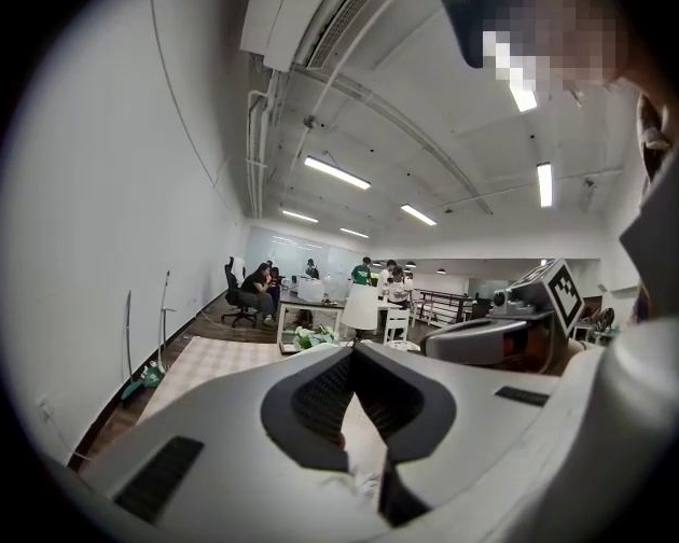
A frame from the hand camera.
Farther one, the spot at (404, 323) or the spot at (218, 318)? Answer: The spot at (218, 318)
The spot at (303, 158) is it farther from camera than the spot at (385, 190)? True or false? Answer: False
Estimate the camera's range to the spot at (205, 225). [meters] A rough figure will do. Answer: About 2.0 m
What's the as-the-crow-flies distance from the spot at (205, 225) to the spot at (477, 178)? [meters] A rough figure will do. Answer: About 4.7 m
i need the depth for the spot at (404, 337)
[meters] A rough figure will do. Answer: About 1.9 m
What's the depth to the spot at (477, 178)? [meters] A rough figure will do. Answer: About 2.1 m
